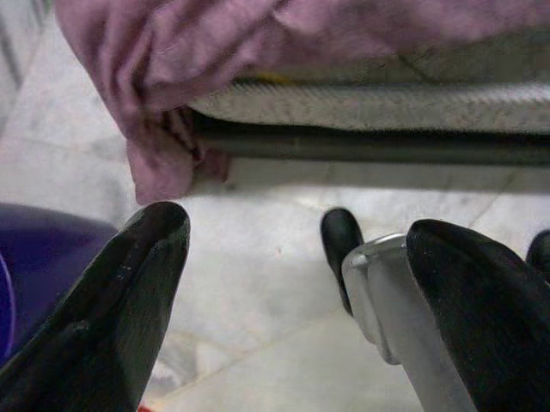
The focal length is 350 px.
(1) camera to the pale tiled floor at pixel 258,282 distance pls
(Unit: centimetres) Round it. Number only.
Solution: 64
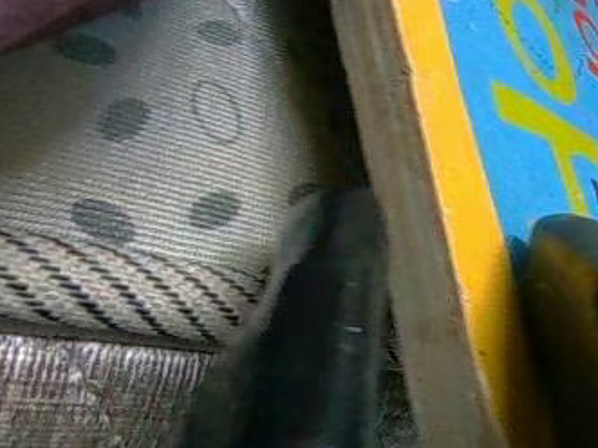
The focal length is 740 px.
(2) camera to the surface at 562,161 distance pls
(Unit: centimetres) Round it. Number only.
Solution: 13
